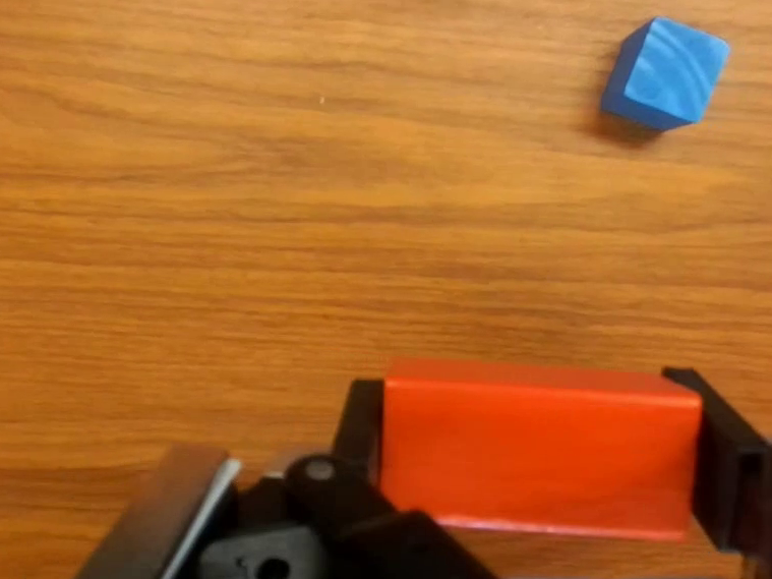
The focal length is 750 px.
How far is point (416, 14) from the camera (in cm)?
29.5
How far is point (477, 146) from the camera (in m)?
0.303
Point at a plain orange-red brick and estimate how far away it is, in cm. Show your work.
Pixel: (538, 459)
Endpoints: (533, 532), (544, 368)
Span in the image = √((544 − 533)² + (532 − 368)²) = 164 px
True span ≈ 3.3 cm
Distance from the camera = focal length × true span ÷ span in the image = 750 × 3.3 ÷ 164 = 15.1 cm
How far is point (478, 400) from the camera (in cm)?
14.5
